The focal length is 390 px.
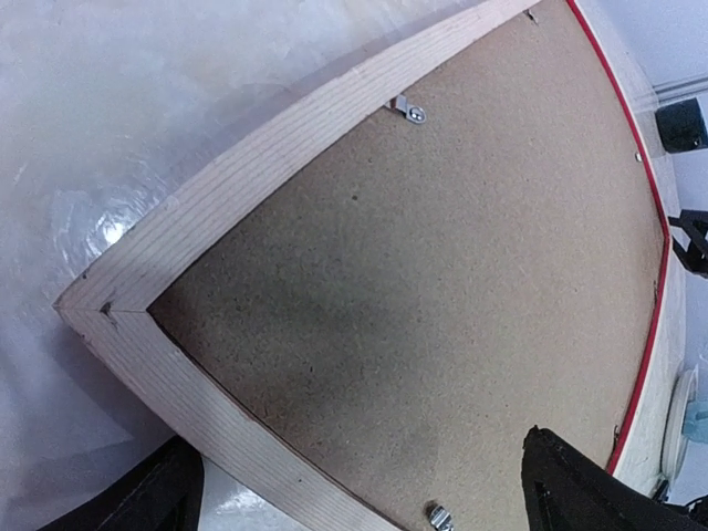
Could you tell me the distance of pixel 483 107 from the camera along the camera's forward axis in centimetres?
18.0

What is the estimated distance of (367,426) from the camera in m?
0.13

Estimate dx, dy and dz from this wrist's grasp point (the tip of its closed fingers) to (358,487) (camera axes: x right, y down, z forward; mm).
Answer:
(0, 26, 26)

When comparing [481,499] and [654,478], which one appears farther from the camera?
[654,478]

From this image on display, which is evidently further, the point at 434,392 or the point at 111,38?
the point at 434,392

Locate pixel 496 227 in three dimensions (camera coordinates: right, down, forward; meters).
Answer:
(0.067, -0.019, 0.178)

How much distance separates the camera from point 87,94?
85mm

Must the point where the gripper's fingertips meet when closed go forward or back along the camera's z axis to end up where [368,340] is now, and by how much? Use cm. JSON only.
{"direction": "forward", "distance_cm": 3.6}

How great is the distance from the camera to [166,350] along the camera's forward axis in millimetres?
87

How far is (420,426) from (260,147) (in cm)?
11.3

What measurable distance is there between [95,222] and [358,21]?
0.13 meters

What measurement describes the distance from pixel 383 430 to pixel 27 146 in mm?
144

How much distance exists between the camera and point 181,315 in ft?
0.32

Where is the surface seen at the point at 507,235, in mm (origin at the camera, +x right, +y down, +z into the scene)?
(75, -15, 182)

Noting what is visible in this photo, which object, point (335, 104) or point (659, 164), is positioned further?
point (659, 164)

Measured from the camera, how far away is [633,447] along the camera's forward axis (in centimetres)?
31.2

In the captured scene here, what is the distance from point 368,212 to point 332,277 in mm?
28

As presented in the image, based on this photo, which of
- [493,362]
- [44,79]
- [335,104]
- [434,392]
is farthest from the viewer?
[493,362]

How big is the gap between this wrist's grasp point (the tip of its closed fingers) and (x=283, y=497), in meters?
0.03

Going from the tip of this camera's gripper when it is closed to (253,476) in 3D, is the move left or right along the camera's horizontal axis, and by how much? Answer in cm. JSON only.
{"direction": "left", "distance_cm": 2.9}

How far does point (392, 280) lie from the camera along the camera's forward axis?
0.14m

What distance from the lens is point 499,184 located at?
182 millimetres

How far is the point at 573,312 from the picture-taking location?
0.710ft

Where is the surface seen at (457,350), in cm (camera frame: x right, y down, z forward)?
(4.2, 3.4, 15.3)

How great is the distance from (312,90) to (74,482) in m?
0.14

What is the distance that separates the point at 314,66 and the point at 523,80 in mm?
151

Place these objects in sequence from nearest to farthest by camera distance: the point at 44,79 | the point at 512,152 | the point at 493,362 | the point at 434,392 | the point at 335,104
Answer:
the point at 44,79 < the point at 335,104 < the point at 434,392 < the point at 493,362 < the point at 512,152
